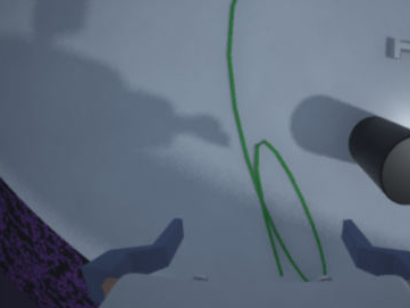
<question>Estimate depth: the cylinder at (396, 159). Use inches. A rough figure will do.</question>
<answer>5 in.</answer>
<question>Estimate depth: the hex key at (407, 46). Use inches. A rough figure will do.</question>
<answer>7 in.</answer>
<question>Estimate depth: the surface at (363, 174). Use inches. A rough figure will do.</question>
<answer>9 in.</answer>
